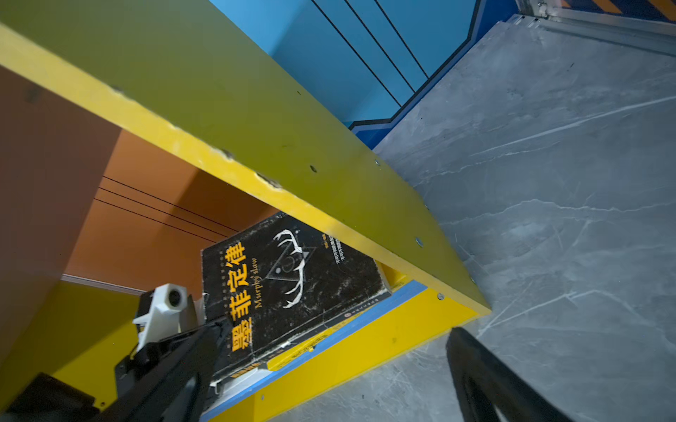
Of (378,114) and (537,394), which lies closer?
(537,394)

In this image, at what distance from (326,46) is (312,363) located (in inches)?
21.33

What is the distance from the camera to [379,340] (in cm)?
35.1

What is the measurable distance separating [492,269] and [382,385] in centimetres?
21.2

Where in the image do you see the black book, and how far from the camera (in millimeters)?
(292, 278), 252 millimeters

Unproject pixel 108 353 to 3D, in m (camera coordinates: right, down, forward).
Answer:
(-0.370, 0.234, 0.395)

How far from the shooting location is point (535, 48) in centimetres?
36.6

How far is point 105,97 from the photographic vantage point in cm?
7.8

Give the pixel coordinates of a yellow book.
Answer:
(311, 343)

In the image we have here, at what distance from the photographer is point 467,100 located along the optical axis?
1.387ft

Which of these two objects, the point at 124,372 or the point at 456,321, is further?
the point at 456,321

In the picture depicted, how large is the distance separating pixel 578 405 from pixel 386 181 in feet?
0.829

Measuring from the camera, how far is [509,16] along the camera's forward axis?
1.472 feet

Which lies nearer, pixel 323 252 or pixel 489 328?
pixel 323 252

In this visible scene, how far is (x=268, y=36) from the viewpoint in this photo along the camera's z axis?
41.3cm

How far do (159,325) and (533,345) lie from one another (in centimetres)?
41.2

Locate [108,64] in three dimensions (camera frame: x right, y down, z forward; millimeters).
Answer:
(-77, -46, 82)

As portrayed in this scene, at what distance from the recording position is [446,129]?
1.413 feet

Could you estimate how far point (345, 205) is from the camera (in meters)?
0.154
